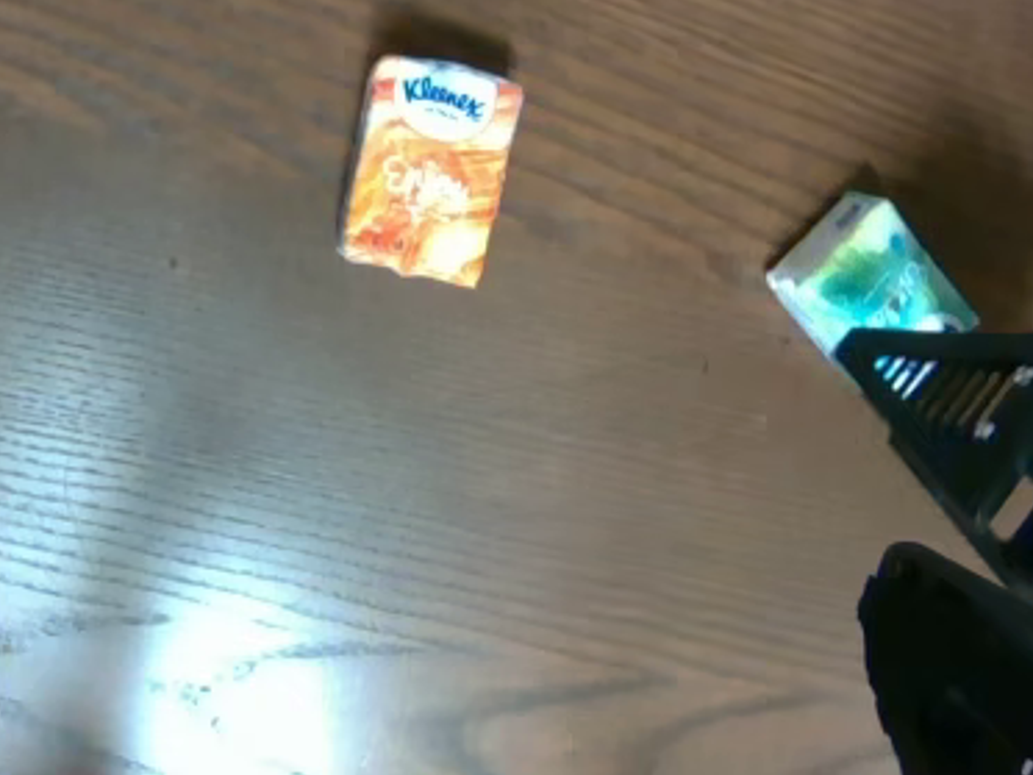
The orange packet @ (445, 109): how wide? 52 millimeters
what length is the orange packet @ (445, 109) 75 millimeters
Give me the depth of the green packet @ (859, 276). 354 millimeters
